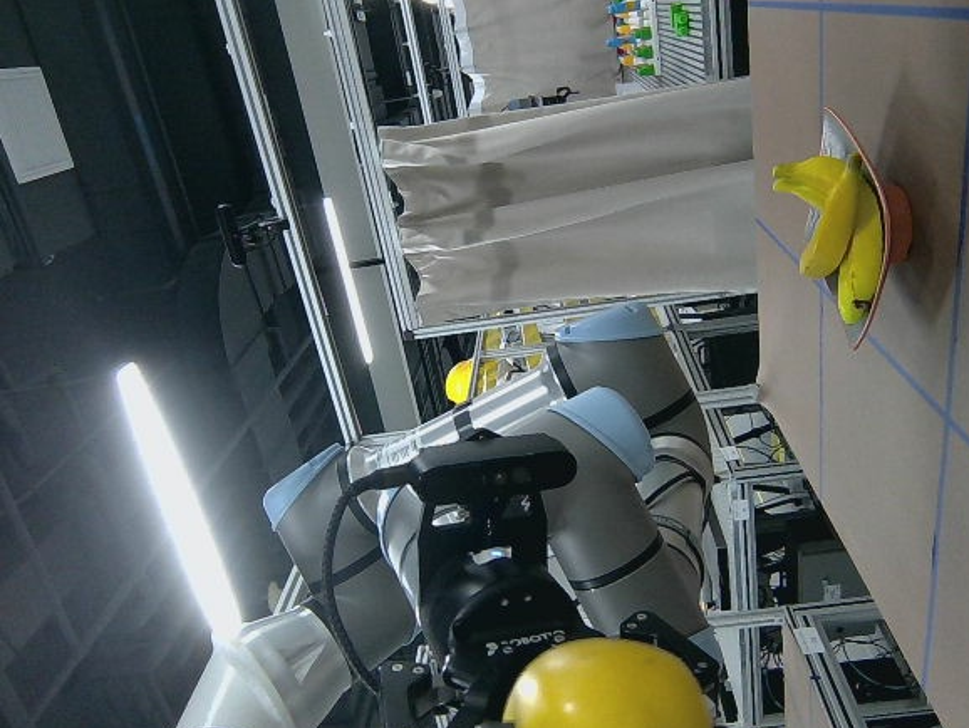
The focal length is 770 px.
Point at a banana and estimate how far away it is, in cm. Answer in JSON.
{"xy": [859, 272], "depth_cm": 85.4}
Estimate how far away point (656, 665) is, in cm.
14.5
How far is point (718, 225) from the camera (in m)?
1.98
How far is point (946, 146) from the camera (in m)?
0.74
